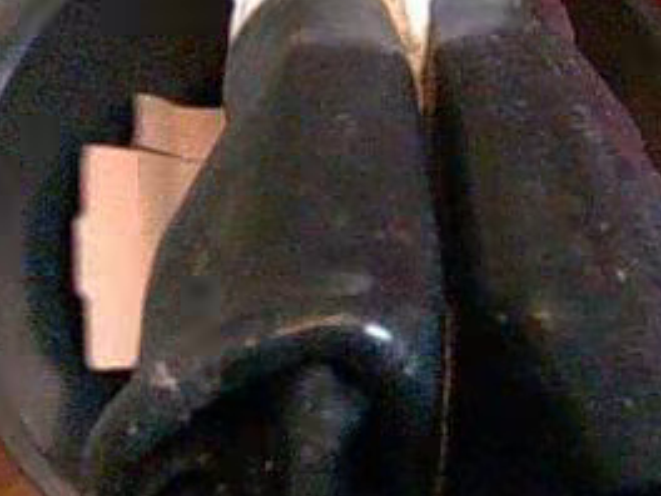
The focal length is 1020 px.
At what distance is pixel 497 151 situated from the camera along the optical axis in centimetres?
6.2

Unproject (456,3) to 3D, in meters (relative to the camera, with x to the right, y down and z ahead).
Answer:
(0.010, -0.020, 0.082)

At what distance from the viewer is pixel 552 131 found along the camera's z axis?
0.062 m

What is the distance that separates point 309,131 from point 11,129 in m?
0.334

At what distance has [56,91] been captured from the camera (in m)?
0.384

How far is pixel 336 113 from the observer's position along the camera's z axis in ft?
0.204

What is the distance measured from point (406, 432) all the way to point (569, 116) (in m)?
0.022

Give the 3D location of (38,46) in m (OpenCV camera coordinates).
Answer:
(-0.106, -0.073, 0.367)

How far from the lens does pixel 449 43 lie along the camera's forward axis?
0.250ft

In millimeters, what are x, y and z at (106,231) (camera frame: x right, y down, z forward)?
(-87, -7, 401)

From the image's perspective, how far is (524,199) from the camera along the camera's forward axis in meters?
0.060

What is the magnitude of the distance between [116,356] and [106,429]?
0.341 meters

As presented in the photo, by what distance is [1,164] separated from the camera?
373 mm

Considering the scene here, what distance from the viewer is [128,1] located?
383 mm

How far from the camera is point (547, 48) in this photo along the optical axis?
0.071 metres
